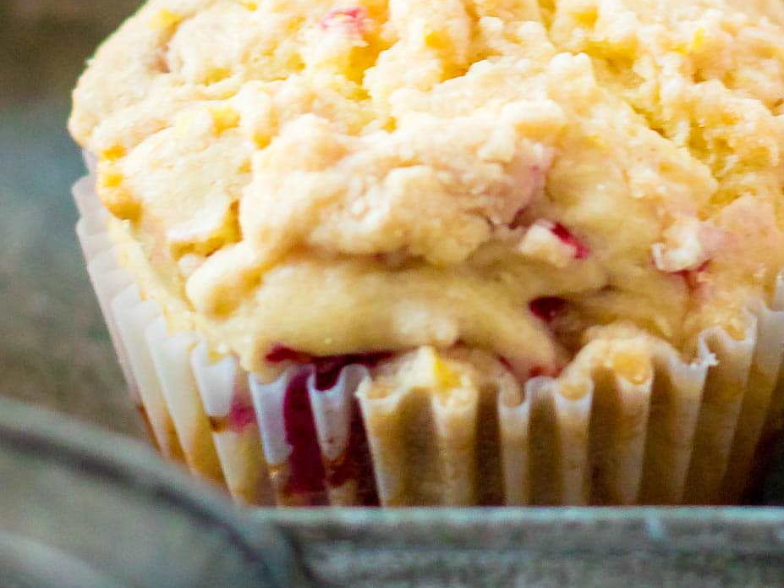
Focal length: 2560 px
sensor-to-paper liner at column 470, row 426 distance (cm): 22.2
